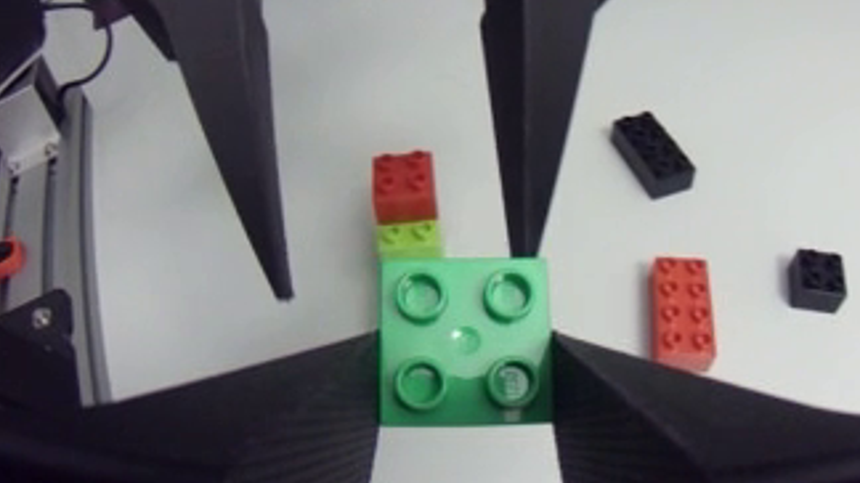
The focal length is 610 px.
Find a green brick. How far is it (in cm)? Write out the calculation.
Position in the image: (465, 309)
Edges: (465, 261), (465, 425)
Size in the image = 425 - 261 = 164 px
Actual size ~ 3.1 cm
Distance from the camera = focal length * actual size / size in the image = 610 * 3.1 / 164 = 11.5 cm
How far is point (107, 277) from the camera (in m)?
0.362
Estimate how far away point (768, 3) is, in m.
0.566
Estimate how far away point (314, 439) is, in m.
0.070
